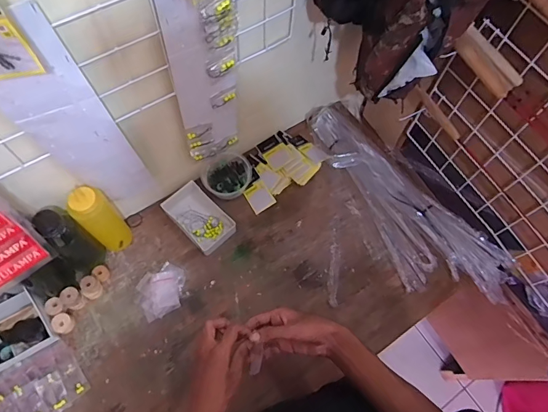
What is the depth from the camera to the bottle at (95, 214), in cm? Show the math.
Edges: (72, 189), (129, 246)
Real span across the line of sight ≈ 14.3 cm
Span in pixels = √((129 − 72)² + (246 − 189)²) = 81 px
Focal length ≈ 400 px
Distance = focal length × real span ÷ span in pixels = 400 × 14.3 ÷ 81 = 70.6 cm
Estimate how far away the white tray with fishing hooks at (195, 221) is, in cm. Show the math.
Edges: (175, 192), (224, 242)
Real span across the line of sight ≈ 14.3 cm
Span in pixels = √((224 − 175)² + (242 − 192)²) = 70 px
Distance = focal length × real span ÷ span in pixels = 400 × 14.3 ÷ 70 = 81.7 cm
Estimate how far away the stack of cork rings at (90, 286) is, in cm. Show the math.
Edges: (91, 275), (91, 300)
Real span across the line of sight ≈ 4.6 cm
Span in pixels = 300 − 275 = 25 px
Distance = focal length × real span ÷ span in pixels = 400 × 4.6 ÷ 25 = 73.6 cm
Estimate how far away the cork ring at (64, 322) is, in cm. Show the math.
Edges: (50, 323), (75, 323)
Real span across the line of sight ≈ 4.5 cm
Span in pixels = 75 − 50 = 25 px
Distance = focal length × real span ÷ span in pixels = 400 × 4.5 ÷ 25 = 72.0 cm
